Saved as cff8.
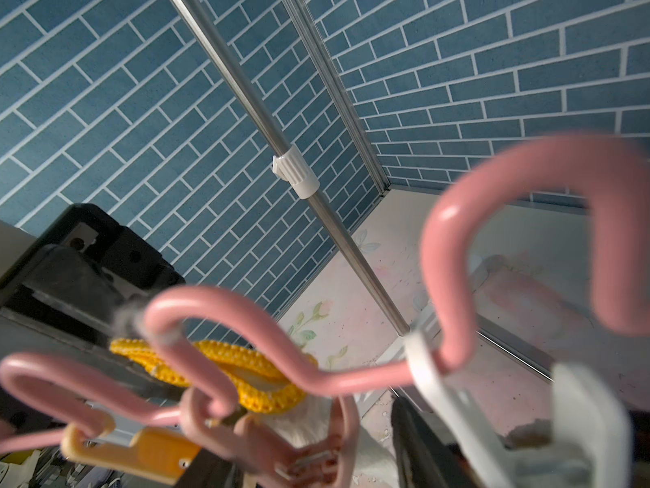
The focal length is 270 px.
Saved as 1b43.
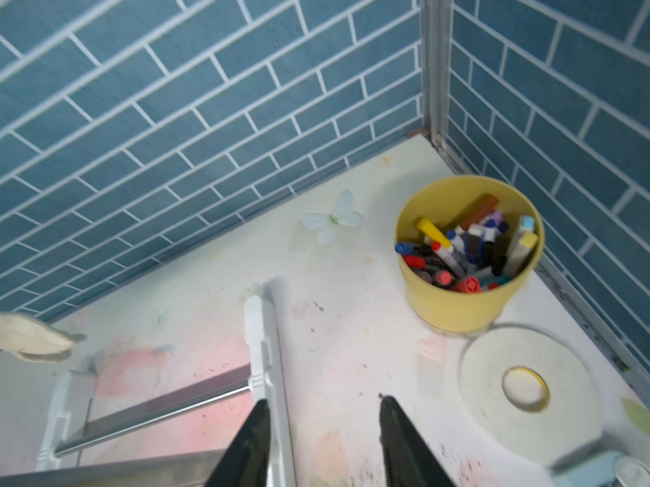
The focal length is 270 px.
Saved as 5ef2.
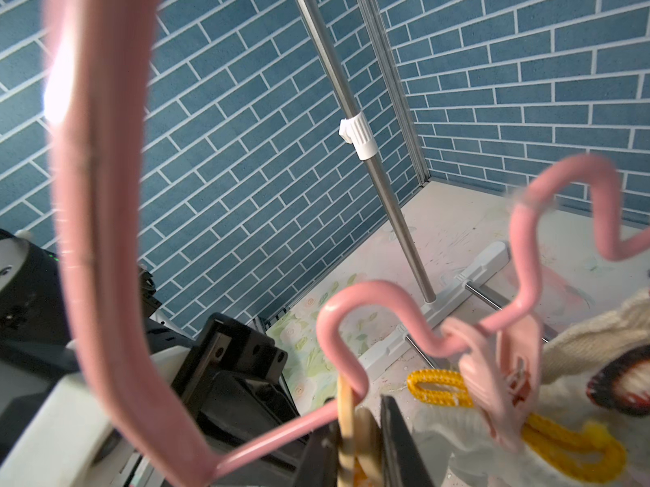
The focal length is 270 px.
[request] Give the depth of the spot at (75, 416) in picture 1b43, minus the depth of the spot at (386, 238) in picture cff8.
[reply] -0.305 metres
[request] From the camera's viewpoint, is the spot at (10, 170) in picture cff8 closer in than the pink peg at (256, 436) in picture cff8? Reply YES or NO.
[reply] NO
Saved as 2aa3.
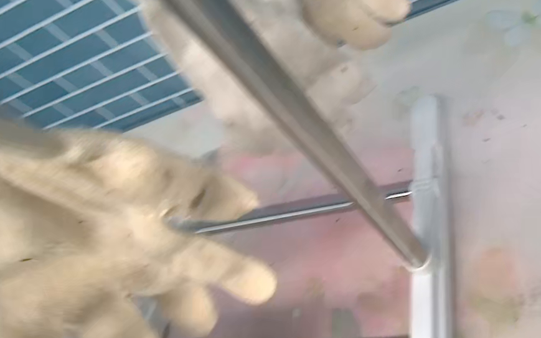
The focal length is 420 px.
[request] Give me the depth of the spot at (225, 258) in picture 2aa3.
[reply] 0.278 metres
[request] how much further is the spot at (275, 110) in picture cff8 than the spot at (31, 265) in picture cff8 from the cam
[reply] 0.598 metres
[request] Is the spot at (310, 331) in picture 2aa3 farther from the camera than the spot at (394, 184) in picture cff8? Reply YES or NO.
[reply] NO
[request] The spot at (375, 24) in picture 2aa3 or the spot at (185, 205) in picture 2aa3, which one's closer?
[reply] the spot at (185, 205) in picture 2aa3
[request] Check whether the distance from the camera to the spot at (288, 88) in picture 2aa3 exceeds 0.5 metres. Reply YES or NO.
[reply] NO
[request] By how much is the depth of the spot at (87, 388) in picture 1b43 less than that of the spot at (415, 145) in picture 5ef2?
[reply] 0.428 metres
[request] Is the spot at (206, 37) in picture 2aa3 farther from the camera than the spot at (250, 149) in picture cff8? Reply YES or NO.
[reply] NO
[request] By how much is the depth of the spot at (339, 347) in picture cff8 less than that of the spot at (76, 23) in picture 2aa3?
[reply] 0.199 metres
